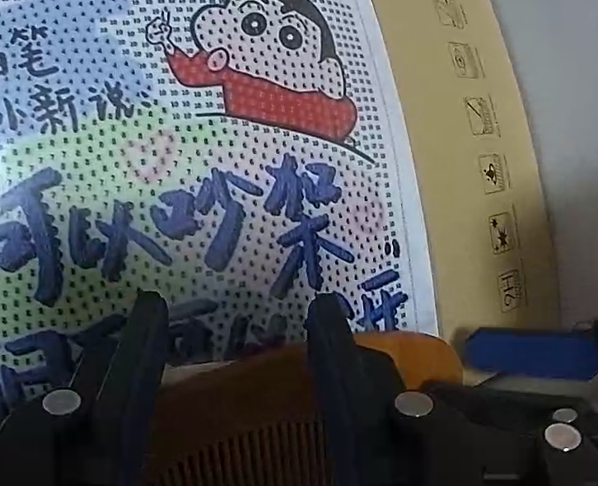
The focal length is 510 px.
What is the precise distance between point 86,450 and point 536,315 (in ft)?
0.758

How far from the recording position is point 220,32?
0.143 m

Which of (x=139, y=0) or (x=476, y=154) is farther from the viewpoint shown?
(x=476, y=154)

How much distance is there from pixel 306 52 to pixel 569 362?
15.3 centimetres

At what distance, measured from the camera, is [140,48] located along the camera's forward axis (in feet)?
0.431

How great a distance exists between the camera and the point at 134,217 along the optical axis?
12.9cm

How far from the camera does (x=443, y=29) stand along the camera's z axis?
8.82 inches

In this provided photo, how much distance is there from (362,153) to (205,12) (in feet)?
0.224

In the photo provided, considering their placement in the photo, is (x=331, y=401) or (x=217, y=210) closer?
(x=331, y=401)

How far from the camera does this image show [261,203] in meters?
0.147

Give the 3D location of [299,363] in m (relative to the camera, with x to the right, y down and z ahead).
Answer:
(0.001, 0.034, 0.141)

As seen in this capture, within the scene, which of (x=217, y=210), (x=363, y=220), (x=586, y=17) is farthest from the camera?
(x=586, y=17)

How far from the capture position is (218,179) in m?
0.141

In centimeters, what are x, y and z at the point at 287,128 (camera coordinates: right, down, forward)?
(-0.3, -3.5, 15.2)

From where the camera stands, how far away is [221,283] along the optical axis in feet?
0.459

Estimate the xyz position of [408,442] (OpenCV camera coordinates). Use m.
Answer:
(0.019, 0.034, 0.081)

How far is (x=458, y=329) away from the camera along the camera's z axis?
206 mm

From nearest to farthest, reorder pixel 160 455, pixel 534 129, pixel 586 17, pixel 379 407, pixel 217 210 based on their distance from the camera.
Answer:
1. pixel 379 407
2. pixel 160 455
3. pixel 217 210
4. pixel 586 17
5. pixel 534 129

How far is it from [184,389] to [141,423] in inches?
1.70

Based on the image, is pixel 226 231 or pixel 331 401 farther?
pixel 226 231

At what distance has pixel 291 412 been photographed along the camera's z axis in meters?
0.136

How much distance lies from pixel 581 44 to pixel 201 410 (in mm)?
239

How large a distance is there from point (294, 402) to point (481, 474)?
7.5cm
